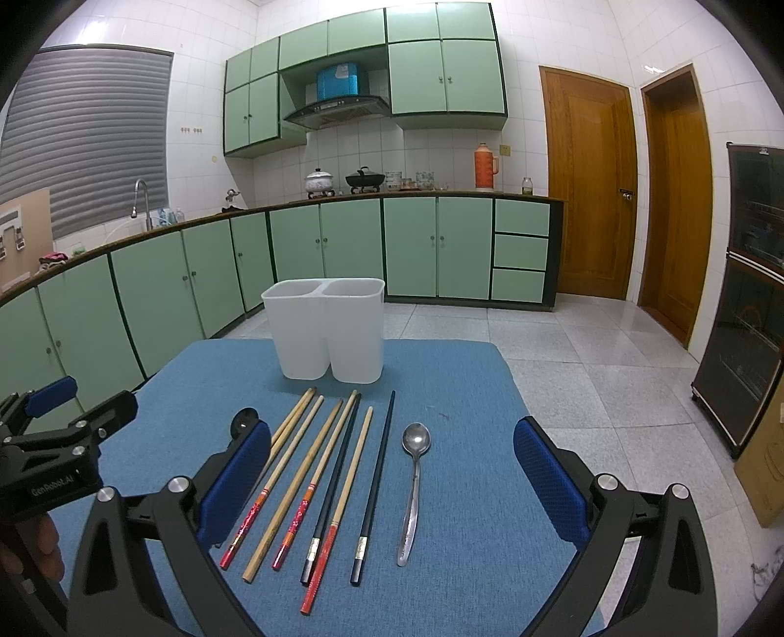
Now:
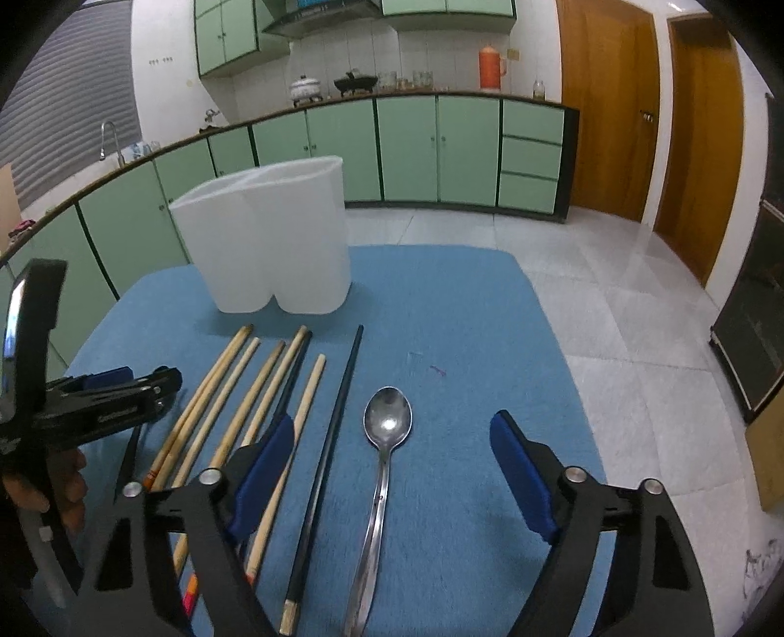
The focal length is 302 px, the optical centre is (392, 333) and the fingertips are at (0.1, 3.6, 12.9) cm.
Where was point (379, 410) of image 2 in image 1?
[411, 434]
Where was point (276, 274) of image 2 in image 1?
[334, 355]
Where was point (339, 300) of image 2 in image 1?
[377, 375]
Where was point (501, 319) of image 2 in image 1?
[486, 388]
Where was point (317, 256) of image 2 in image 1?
[368, 345]
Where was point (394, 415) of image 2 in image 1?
[420, 435]
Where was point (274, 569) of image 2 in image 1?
[350, 521]
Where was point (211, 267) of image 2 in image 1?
[288, 346]
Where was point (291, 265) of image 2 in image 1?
[350, 349]
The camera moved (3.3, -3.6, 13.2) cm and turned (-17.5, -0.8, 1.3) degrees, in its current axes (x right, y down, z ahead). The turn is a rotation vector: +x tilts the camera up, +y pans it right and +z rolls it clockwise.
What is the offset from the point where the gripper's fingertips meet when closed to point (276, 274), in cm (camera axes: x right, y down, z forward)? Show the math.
In image 1: (334, 355)
Lens distortion: too large to triangulate
Depth by eye ≈ 23.4 cm
Right of the camera ≈ -9.6 cm
Down from the camera ≈ -5.0 cm
Offset = (right, down, depth) - fingertips = (-9.6, -5.0, 23.4) - (0.1, 3.6, 12.9) = (-9.7, -8.6, 10.5) cm
Between the fingers? no
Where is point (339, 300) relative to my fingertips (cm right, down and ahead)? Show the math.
In image 1: (377, 375)
Lens distortion: small
Corrected for the turn = (377, 375) rotated by (17.5, 0.8, -1.3) degrees = (381, 282)
Disparity in x = 381 - 339 = 42 px
Pixels from centre = 381 - 392 = -11 px
Depth = (focal length × move right - pixels from centre × move ahead) / disparity = (302 × 3.3 - (-11) × 13.2) / 42 = (996.6 - (-145.2)) / 42 = 1141.8 / 42 = 27.2 cm
Right of the camera = (x - centre x) × depth / focal length = (339 - 392) × 27.2 / 302 = -4.8 cm
Down from the camera = (y - centre y) × depth / focal length = (300 - 333) × 27.2 / 302 = -3.0 cm
Offset = (right, down, depth) - fingertips = (-4.8, -3.0, 27.2) - (0.1, 3.6, 12.9) = (-4.9, -6.6, 14.3) cm
Between the fingers? no
